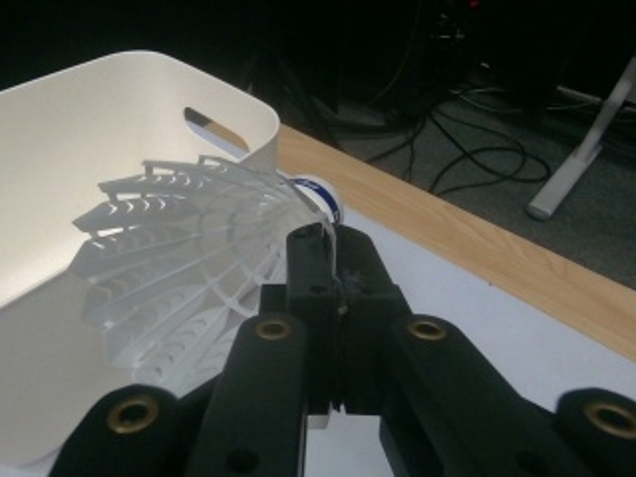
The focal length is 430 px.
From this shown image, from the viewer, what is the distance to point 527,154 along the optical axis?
5.373 ft

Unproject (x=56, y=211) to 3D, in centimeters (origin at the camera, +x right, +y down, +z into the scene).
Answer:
(-23.0, -2.4, 36.1)

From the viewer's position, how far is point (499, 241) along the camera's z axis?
45.4 cm

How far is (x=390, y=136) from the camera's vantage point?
1.682 meters

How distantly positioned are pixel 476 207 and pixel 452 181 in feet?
0.445

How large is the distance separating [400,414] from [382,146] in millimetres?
1630

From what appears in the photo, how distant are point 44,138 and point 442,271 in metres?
0.351

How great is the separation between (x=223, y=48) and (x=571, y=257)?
4.219 ft

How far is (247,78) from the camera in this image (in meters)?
1.494

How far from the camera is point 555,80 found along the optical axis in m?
1.457

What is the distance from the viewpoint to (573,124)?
1781 mm

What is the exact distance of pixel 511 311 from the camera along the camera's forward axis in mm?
368

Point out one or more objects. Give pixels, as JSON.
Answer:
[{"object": "white shuttlecock", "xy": [189, 259]}]

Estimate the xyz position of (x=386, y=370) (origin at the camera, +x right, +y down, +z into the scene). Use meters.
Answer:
(0.011, 0.022, 0.073)

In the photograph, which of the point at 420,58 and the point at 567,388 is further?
the point at 420,58

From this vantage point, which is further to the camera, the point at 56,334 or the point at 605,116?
the point at 605,116

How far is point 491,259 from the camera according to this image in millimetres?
437

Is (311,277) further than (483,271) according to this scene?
No
